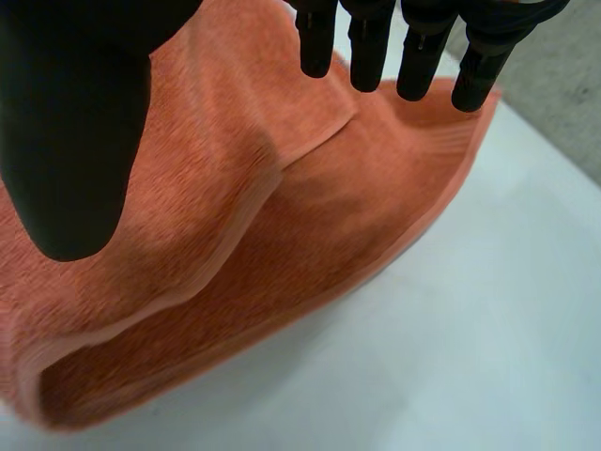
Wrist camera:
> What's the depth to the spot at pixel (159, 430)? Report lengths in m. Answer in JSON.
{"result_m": 0.136}
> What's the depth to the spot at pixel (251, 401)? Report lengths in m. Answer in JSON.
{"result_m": 0.154}
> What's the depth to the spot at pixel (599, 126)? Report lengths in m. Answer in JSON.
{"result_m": 0.521}
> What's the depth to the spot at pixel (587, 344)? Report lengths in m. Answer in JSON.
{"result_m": 0.277}
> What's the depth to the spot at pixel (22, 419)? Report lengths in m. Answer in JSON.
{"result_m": 0.130}
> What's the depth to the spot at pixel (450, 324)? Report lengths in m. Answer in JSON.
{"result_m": 0.229}
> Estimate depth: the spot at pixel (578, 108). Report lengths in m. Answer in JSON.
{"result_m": 0.531}
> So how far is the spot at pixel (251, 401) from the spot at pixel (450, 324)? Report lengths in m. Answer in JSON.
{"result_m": 0.137}
